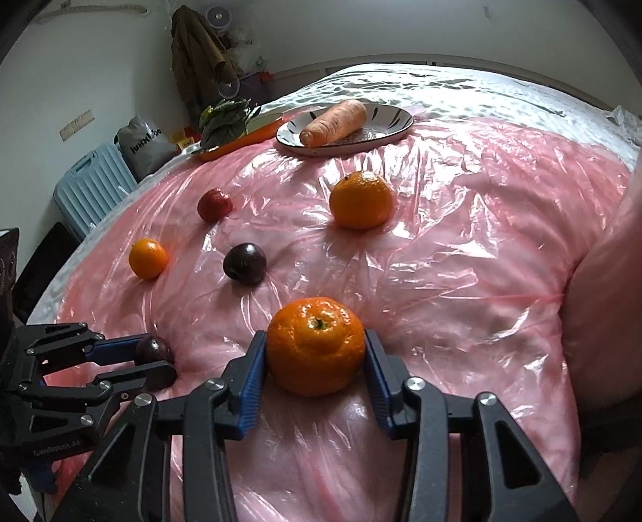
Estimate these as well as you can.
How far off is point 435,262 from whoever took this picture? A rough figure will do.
0.13 meters
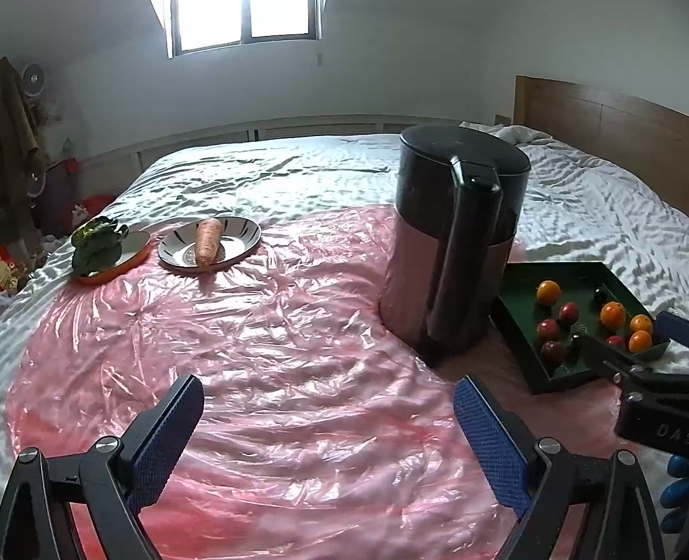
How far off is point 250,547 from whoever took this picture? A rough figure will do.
0.15 meters
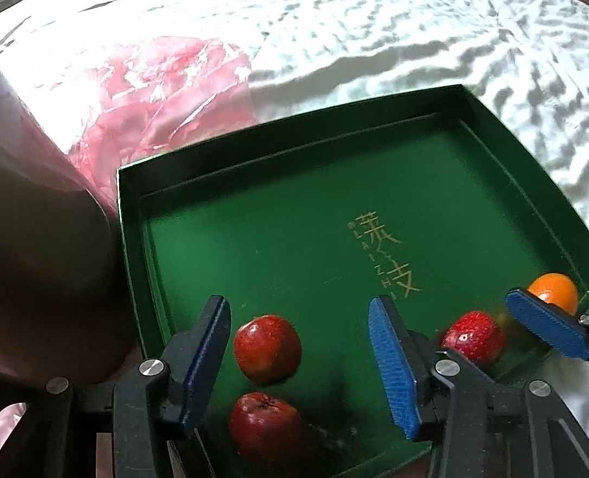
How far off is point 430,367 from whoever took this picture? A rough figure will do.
0.08 meters
